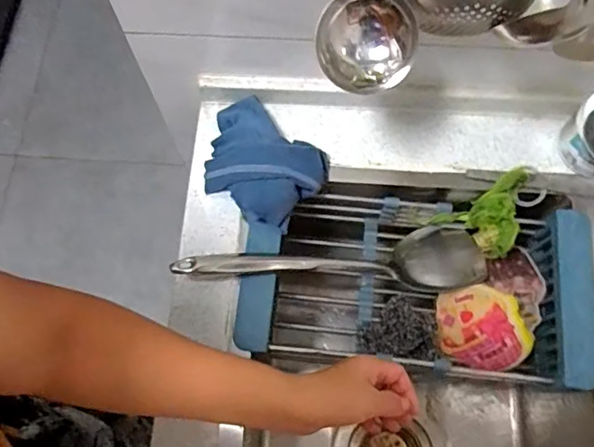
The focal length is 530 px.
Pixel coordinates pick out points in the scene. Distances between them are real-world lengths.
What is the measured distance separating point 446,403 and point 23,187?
1.33m

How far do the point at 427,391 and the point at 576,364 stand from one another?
215 millimetres

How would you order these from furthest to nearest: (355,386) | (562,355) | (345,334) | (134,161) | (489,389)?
(134,161) > (489,389) > (345,334) > (562,355) > (355,386)

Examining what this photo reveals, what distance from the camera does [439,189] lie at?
62.2 cm

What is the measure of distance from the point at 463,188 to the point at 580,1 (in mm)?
252

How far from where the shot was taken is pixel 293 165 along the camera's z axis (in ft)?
1.88

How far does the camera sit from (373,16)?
439mm

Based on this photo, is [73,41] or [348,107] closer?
[348,107]

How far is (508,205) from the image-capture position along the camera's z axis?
1.858ft

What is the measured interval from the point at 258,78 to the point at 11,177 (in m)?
1.19

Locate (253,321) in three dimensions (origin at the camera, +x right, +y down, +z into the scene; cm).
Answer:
(-4.6, 10.3, 56.1)

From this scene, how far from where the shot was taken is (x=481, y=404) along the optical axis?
72.0 centimetres

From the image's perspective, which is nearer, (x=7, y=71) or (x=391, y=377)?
(x=391, y=377)

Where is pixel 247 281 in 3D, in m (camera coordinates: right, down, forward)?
(-0.053, 0.063, 0.575)

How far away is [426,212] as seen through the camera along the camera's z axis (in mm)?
633

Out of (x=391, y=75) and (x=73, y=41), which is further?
(x=73, y=41)

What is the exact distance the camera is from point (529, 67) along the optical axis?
0.59 m

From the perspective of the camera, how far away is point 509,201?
1.867 ft

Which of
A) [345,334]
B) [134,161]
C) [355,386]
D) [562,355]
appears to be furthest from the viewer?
[134,161]

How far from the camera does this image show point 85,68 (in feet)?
5.61

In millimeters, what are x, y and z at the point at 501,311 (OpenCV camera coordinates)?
(224, 96, 582)

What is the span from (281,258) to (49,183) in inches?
47.61

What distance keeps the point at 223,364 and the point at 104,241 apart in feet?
4.30
